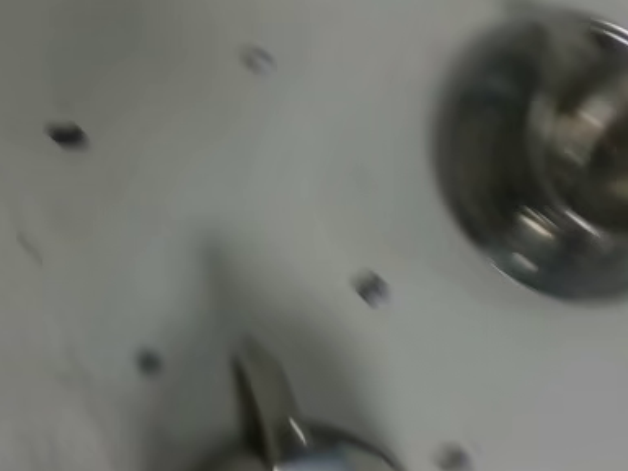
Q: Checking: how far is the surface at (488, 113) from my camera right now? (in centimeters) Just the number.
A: 30.9
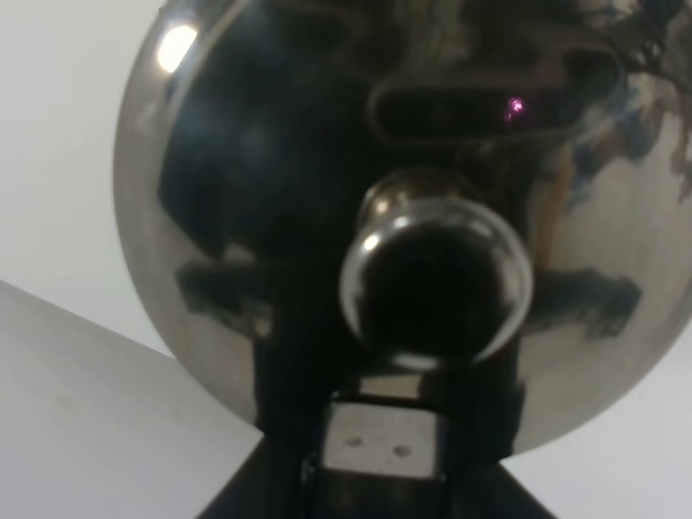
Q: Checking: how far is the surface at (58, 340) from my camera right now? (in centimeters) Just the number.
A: 43.6
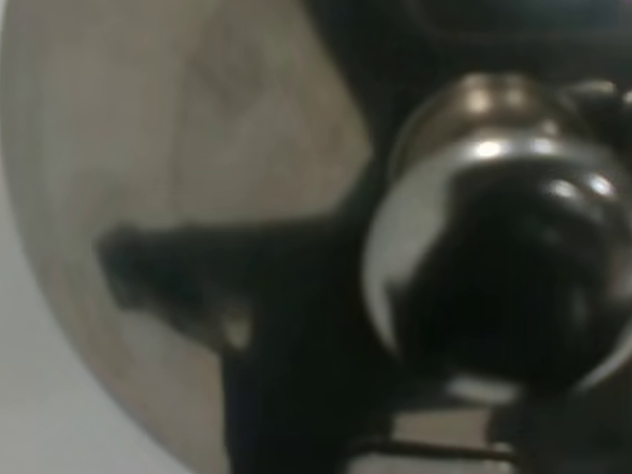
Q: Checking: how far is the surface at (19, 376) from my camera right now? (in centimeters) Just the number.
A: 30.5
